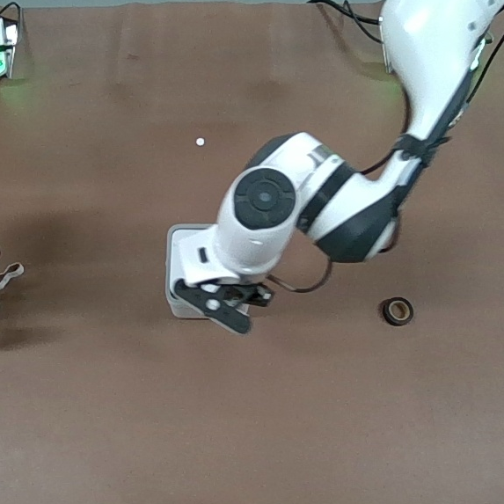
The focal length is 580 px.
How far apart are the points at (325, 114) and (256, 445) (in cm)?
71.6
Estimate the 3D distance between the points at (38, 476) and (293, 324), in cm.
53.6
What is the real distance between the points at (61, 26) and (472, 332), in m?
1.124
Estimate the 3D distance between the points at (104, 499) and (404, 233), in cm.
76.2
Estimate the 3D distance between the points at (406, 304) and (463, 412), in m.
0.214
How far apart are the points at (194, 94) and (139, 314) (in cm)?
51.2
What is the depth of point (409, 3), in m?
0.613
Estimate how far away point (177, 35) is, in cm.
134.4
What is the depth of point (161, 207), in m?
1.197
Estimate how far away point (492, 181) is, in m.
1.205
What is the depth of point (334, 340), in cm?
108.8
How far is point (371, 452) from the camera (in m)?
1.018
